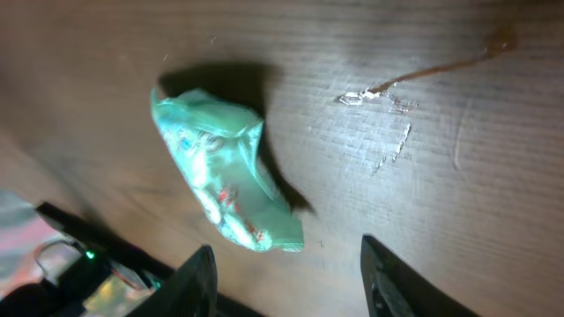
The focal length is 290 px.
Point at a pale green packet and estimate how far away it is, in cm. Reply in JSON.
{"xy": [210, 130], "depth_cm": 13.6}
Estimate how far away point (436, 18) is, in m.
0.09
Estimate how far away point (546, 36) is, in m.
0.08
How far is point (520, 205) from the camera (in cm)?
11.8
